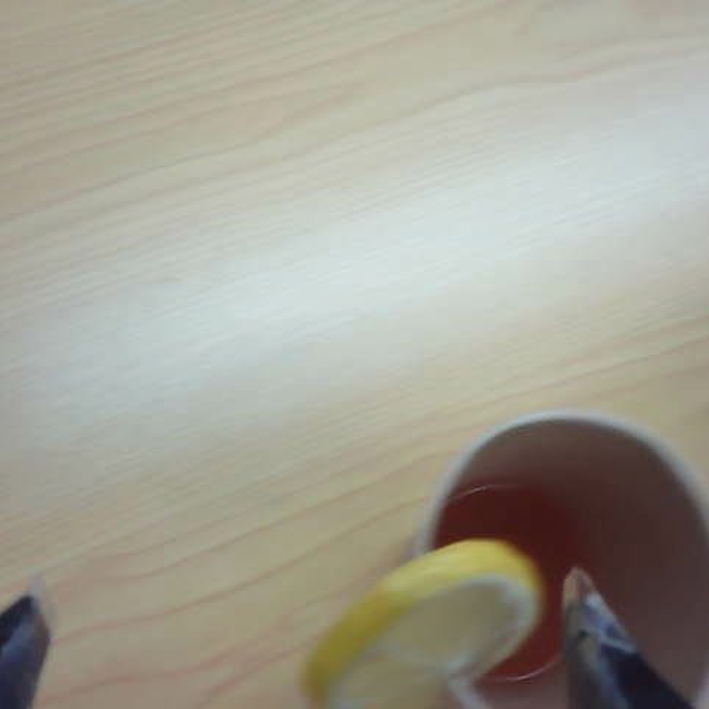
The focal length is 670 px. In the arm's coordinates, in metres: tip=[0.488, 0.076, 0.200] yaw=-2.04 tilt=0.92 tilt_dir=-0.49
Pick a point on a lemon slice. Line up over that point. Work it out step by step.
Lemon slice: pixel (427, 627)
Where the gripper would land: (309, 631)
Error right in the picture ~ 0.023 m
Error up in the picture ~ 0.001 m
Picture right, in the arm's axes = (cos(yaw), sin(yaw)) = (cos(-2.04), sin(-2.04)) = (-0.452, -0.892)
Picture up, in the arm's axes = (-sin(yaw), cos(yaw)) = (0.892, -0.452)
Move = error right * picture right + error up * picture up = 0.023 * (-0.452, -0.892) + 0.001 * (0.892, -0.452) = (-0.010, -0.021) m
New position = tip + move = (0.488, 0.076) + (-0.010, -0.021) = (0.478, 0.055) m
Length of the move = sqrt((-0.010)**2 + (-0.021)**2) = 0.023 m
Lined up before the move (within 0.02 m)? 0.023 >= 0.02, so no
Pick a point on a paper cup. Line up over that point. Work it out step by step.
Paper cup: pixel (684, 539)
Where the gripper would land: (309, 631)
Error right in the picture ~ 0.089 m
Error up in the picture ~ 0.023 m
Picture right, in the arm's axes = (cos(yaw), sin(yaw)) = (cos(-2.04), sin(-2.04)) = (-0.452, -0.892)
Picture up, in the arm's axes = (-sin(yaw), cos(yaw)) = (0.892, -0.452)
Move = error right * picture right + error up * picture up = 0.089 * (-0.452, -0.892) + 0.023 * (0.892, -0.452) = (-0.020, -0.090) m
New position = tip + move = (0.488, 0.076) + (-0.020, -0.090) = (0.468, -0.014) m
Length of the move = sqrt((-0.020)**2 + (-0.090)**2) = 0.092 m
Lined up before the move (within 0.02 m)? 0.092 >= 0.02, so no
